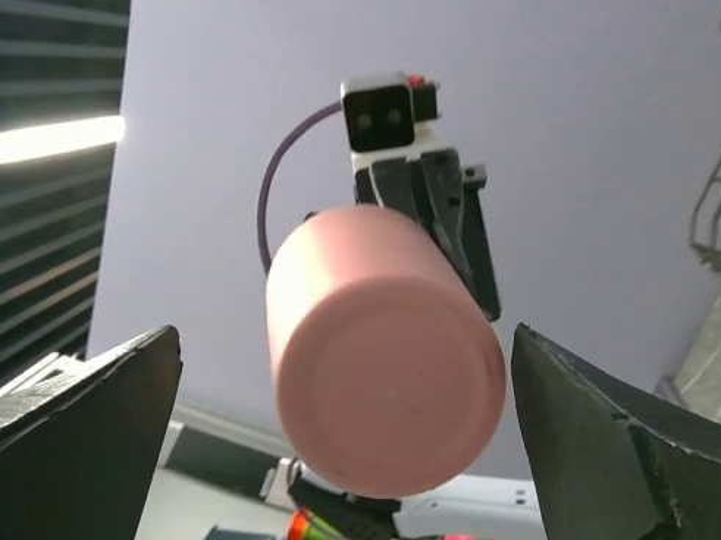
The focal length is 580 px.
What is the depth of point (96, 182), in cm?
306.1
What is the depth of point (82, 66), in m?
2.69
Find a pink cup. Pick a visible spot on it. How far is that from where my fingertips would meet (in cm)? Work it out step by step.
Where the fingertips would meet: at (342, 338), depth ~ 14.9 cm
Pink cup: at (389, 366), depth ~ 14.9 cm
Ahead = object depth - fingertip depth = 14.9 - 14.9 = 0.0 cm
Right of the fingertips ~ 1.2 cm
Down from the fingertips ~ 0.7 cm
Distance = sqrt(ahead**2 + right**2 + down**2) = sqrt(0.0**2 + 1.2**2 + 0.7**2) = 1.4 cm
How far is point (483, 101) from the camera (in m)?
0.74
